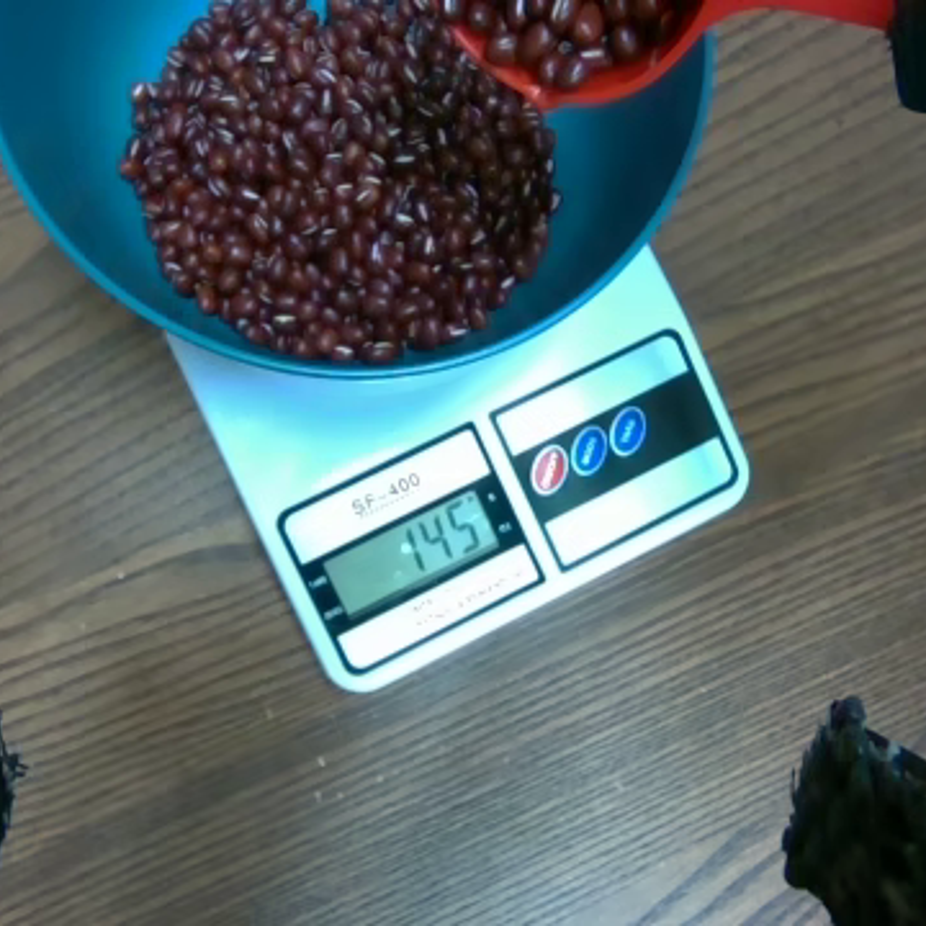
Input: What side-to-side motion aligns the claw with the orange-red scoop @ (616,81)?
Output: 3.6 centimetres right
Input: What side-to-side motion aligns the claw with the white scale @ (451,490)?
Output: 1.1 centimetres right
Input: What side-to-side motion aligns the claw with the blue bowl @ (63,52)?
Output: 9.0 centimetres left
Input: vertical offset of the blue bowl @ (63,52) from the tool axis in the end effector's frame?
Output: 7.4 centimetres up
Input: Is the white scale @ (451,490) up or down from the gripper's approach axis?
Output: down
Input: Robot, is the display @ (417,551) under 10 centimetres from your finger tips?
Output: nope
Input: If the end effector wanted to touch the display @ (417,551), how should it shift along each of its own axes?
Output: 0.1 centimetres right; 6.7 centimetres down; 15.2 centimetres forward
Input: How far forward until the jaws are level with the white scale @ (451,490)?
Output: 16.0 centimetres
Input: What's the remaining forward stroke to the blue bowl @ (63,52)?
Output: 16.4 centimetres
